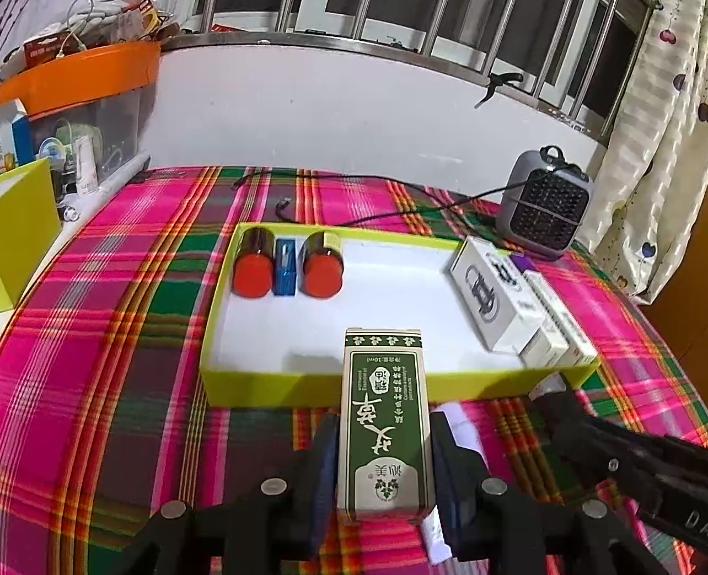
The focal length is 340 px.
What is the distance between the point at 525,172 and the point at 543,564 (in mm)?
425

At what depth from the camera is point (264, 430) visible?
0.556 ft

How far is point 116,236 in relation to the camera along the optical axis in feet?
0.961

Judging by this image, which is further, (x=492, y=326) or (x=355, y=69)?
(x=355, y=69)

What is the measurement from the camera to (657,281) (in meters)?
0.627

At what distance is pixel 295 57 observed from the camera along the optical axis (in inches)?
20.17

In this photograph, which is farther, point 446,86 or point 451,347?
point 446,86

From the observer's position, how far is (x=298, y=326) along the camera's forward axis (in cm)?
23.2

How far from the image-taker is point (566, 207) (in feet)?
1.225

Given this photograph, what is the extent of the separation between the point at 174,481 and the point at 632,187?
1.008 m

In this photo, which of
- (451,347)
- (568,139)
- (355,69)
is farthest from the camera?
(568,139)

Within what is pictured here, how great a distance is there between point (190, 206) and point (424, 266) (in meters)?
0.275

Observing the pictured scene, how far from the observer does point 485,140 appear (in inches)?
26.19

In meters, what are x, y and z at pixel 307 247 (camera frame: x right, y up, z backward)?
(-0.036, 0.032, -0.262)

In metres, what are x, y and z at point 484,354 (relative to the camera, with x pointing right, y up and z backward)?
(0.100, -0.050, -0.240)

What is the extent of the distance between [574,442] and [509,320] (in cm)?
11.1

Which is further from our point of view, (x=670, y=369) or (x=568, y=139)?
(x=568, y=139)

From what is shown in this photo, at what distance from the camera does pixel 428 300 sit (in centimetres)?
27.9

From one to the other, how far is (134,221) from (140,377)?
225 millimetres

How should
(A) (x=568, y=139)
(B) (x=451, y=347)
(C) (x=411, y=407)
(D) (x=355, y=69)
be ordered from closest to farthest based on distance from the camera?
1. (C) (x=411, y=407)
2. (B) (x=451, y=347)
3. (D) (x=355, y=69)
4. (A) (x=568, y=139)

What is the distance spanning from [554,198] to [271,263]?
0.354 meters

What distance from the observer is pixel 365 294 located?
0.271 m

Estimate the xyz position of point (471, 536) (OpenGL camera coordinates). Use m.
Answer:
(0.026, -0.056, -0.058)
